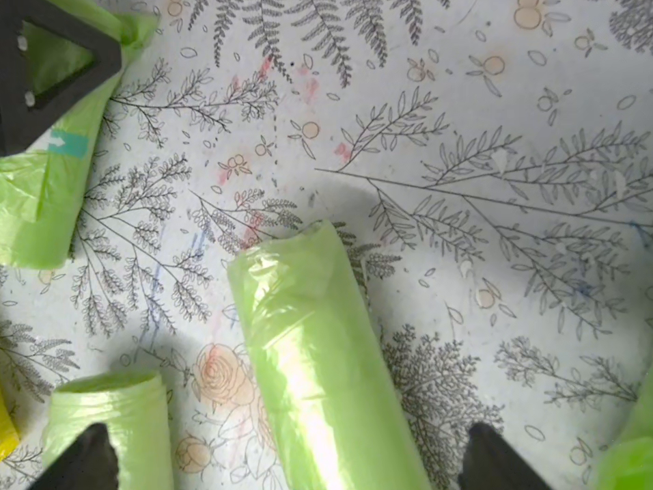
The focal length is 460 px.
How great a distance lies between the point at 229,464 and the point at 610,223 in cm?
20.0

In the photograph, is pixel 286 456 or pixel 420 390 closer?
pixel 286 456

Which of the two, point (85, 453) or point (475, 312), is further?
point (475, 312)

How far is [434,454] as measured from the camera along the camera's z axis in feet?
0.704

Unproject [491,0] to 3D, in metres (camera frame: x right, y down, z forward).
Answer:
(0.075, -0.105, 0.207)

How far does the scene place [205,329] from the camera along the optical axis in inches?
9.33

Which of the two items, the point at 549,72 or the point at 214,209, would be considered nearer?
the point at 549,72

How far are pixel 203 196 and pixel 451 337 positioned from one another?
13.6 centimetres

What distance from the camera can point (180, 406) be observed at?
0.786 feet

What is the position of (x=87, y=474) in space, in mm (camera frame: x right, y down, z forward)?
(-43, 38, 84)

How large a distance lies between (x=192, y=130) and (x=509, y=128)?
0.515 ft

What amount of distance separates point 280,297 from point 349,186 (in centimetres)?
6.9

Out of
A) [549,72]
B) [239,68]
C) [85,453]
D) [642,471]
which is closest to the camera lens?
[85,453]

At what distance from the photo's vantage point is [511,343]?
0.683ft

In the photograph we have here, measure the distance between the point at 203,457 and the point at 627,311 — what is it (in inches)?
7.87

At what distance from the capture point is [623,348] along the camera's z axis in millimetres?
200

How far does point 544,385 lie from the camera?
206mm

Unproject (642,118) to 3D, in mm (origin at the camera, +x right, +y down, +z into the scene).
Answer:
(129, -50, 197)

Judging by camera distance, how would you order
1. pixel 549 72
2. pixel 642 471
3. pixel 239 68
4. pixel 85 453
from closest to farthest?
pixel 85 453
pixel 642 471
pixel 549 72
pixel 239 68

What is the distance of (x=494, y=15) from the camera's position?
207mm

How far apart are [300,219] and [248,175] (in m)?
0.035

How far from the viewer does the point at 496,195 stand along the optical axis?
0.208m

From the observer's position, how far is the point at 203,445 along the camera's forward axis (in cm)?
23.7
